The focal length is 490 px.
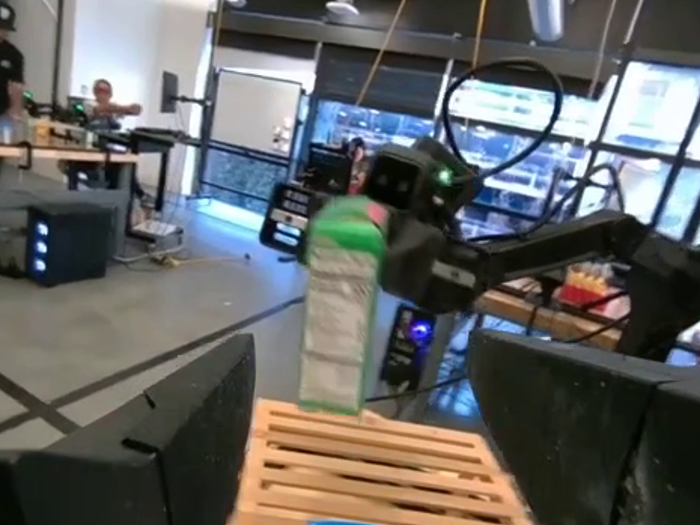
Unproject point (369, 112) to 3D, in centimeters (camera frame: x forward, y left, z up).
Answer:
(410.3, -15.4, 125.5)

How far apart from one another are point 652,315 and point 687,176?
2284 millimetres

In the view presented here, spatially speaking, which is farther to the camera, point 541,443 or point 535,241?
point 535,241

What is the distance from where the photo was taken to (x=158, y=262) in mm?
3867

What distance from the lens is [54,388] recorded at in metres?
1.971

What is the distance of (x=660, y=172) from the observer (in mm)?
3497

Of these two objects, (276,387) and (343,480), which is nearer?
(343,480)

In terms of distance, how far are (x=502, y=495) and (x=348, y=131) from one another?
397.2cm

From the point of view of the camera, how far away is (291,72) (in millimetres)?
4291

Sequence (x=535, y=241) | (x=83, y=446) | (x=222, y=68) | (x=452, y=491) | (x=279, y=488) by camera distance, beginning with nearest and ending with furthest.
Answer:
(x=83, y=446)
(x=279, y=488)
(x=452, y=491)
(x=535, y=241)
(x=222, y=68)

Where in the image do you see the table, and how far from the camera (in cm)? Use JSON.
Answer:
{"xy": [54, 151], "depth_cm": 275.9}

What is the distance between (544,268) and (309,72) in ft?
13.498

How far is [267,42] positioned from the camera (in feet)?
14.151

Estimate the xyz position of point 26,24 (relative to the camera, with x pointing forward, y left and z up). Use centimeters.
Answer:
(359.5, 251.1, 184.9)

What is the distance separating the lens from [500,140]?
159.34 inches

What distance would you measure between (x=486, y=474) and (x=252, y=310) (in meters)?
2.999

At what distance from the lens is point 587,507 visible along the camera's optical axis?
2.70 inches

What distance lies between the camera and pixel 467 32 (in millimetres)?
3824
